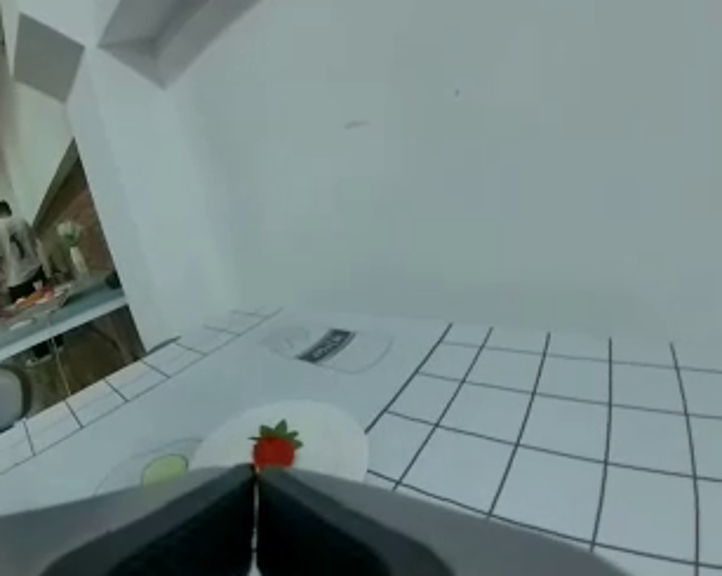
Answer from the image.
1. the camera and the point at (445, 123) more than 700mm apart? Return a boolean.
false
2. Estimate depth: the point at (165, 447). Roughly is fine. Reply in plain English.
Roughly 300mm.
3. Q: distance between the point at (556, 464) and the point at (412, 38)? Roughly is fine. Reply in plain English.
Roughly 512mm in a straight line.
4. Could you estimate how far the point at (556, 464) is from the camera? Roughly is fine. Reply in plain English.
Its depth is about 243mm.
